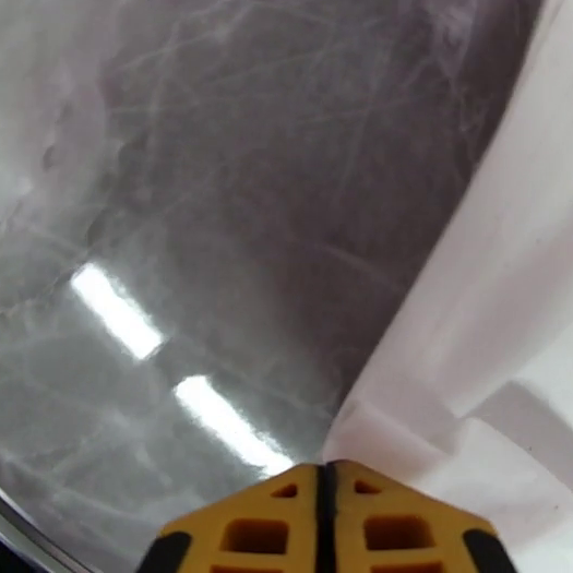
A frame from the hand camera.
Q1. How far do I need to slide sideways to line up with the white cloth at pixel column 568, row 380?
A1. 4 inches right

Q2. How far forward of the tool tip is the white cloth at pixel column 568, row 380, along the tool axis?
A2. 2 inches

